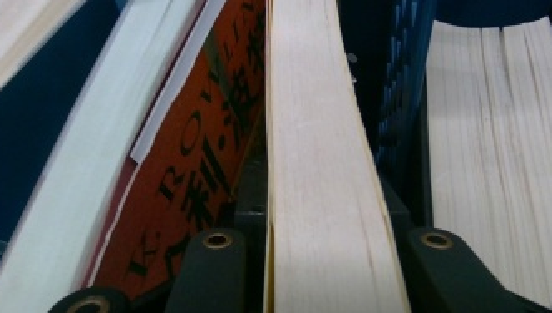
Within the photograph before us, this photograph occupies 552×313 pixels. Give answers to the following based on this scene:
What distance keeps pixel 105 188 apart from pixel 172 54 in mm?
37

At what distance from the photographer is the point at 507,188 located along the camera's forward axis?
0.304 feet

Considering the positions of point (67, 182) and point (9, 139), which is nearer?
point (67, 182)

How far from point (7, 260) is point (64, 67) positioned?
0.067 m

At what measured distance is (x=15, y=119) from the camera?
100 mm

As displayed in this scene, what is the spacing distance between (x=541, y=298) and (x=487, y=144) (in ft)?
0.134

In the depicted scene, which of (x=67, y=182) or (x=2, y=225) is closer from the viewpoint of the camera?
(x=67, y=182)

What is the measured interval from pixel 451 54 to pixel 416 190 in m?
0.050

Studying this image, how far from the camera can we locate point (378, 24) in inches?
7.75

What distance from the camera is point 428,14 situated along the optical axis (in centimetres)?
8.8

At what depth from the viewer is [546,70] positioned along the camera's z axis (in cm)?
10.9

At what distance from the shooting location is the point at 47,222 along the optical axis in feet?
0.225

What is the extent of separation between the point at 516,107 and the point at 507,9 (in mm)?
102

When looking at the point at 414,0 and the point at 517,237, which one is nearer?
the point at 517,237

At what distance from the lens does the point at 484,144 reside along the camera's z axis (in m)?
0.100

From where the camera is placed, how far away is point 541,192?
0.298 feet

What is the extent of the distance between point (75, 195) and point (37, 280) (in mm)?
16

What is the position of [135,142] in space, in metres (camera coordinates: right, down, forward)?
(-0.030, -0.003, 0.076)

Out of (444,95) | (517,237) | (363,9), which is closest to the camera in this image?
(517,237)

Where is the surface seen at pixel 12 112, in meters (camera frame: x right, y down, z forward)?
(-0.073, -0.012, 0.099)

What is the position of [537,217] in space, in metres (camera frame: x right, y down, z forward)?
(0.064, 0.015, 0.088)

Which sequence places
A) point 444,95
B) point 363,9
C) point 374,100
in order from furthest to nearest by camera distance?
1. point 374,100
2. point 363,9
3. point 444,95

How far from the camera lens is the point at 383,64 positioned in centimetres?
21.7
